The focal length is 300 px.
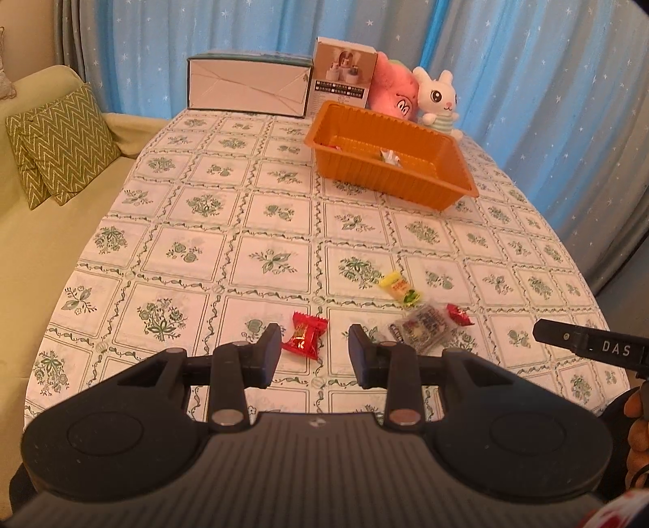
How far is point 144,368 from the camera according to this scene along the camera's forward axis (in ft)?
0.248

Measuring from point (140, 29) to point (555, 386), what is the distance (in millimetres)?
1542

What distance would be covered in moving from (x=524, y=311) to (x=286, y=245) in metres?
0.333

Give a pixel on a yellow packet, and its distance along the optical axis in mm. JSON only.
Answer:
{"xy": [401, 289], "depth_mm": 321}

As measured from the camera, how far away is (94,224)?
76.5 cm

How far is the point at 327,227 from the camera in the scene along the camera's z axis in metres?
0.390

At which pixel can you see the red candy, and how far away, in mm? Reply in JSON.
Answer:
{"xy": [304, 334], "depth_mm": 257}

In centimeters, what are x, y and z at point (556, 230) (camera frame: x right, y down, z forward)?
(106.4, -11.6, 102.7)

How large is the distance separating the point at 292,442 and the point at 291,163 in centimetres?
47.1

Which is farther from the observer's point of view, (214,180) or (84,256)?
(214,180)

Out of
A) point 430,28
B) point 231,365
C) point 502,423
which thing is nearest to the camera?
point 502,423

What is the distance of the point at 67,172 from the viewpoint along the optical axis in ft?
2.564

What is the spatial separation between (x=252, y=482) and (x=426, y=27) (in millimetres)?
953

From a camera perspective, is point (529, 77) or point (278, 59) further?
point (529, 77)

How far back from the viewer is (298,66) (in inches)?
21.53

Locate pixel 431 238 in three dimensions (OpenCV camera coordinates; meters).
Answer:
(0.164, -0.027, 0.411)

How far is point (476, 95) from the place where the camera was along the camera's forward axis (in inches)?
30.43

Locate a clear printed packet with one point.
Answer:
(420, 327)

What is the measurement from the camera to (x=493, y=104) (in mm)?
785

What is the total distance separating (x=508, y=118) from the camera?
794 mm
